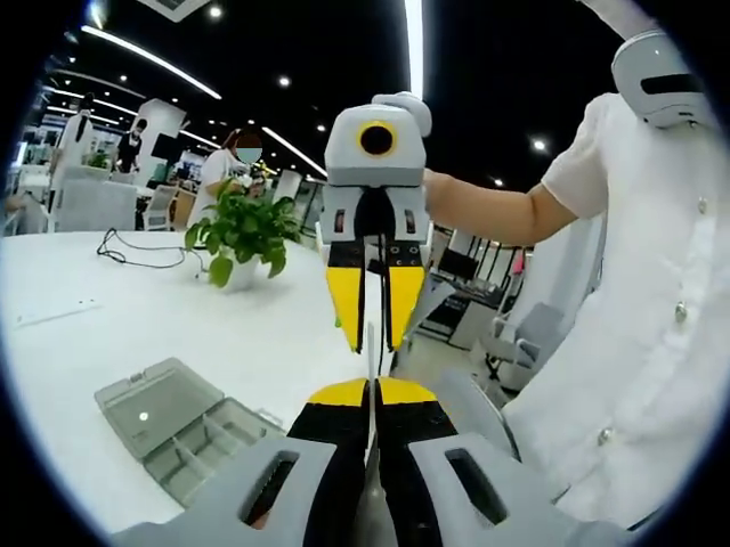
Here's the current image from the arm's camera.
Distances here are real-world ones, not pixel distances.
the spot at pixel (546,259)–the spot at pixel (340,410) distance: 284 cm
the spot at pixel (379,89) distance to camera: 263 cm
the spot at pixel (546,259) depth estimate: 213 cm
